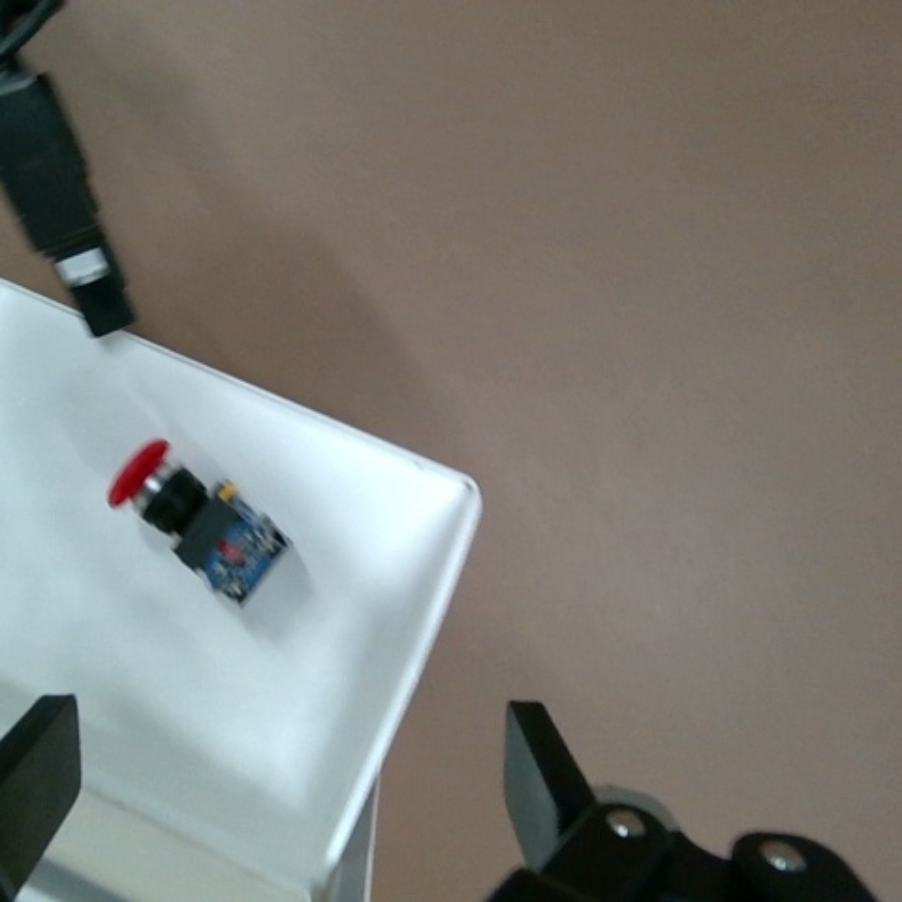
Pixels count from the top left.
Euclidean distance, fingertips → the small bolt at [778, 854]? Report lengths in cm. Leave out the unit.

9.7

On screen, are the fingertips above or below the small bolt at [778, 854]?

above

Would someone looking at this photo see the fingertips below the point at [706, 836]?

no

